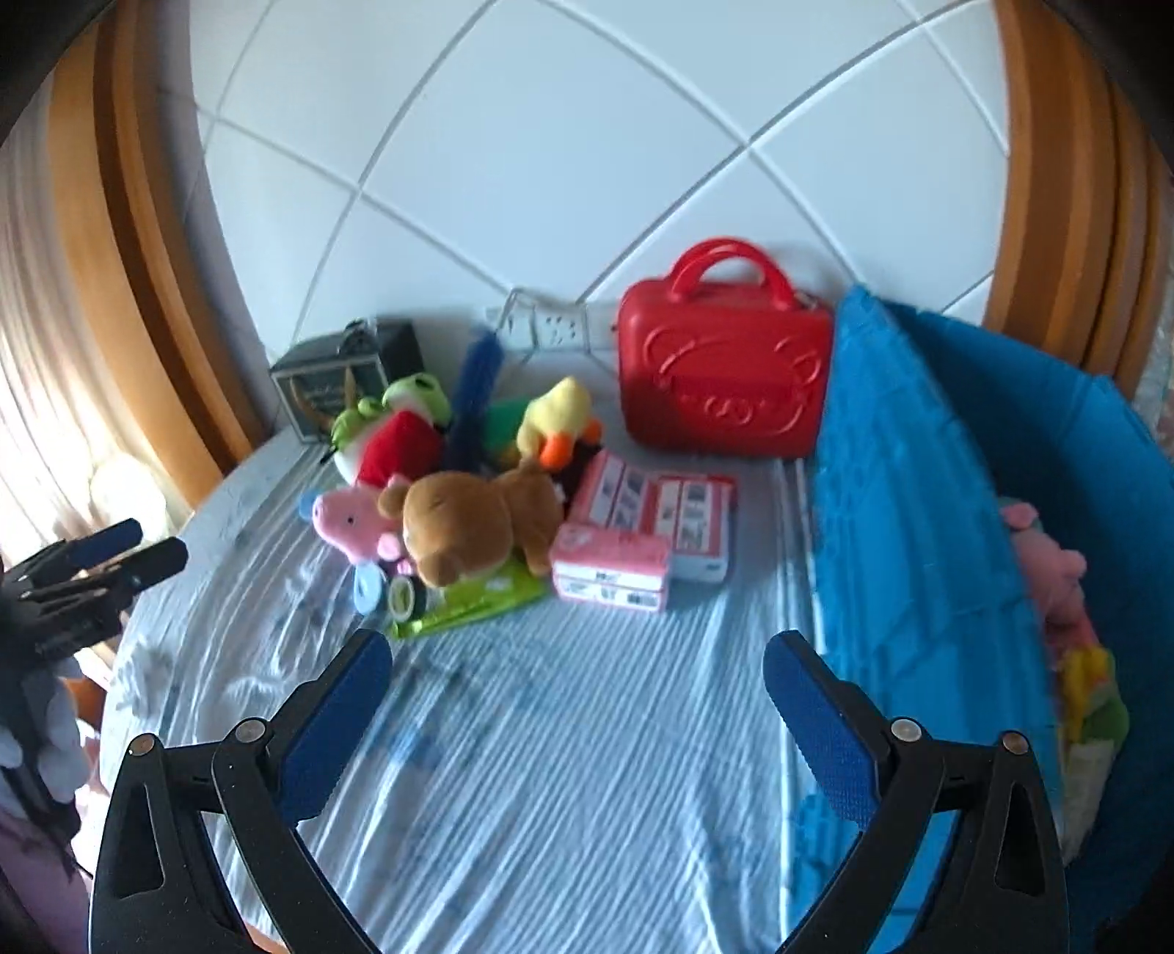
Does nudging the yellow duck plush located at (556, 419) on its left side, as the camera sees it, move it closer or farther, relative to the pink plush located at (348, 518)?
farther
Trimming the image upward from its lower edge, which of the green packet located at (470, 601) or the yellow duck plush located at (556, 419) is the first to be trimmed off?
the green packet
